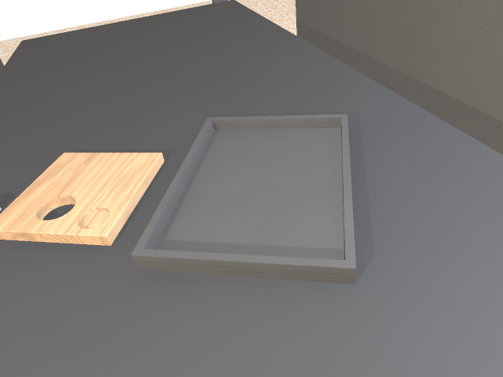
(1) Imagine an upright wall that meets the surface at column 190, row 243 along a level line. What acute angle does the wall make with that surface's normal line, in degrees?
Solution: approximately 0°
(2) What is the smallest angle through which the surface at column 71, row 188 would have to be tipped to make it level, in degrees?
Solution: approximately 0°
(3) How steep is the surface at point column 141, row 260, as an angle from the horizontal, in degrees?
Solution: approximately 90°
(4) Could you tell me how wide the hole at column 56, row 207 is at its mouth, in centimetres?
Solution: approximately 3.1 cm
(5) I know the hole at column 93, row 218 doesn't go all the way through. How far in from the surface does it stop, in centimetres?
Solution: approximately 0.3 cm
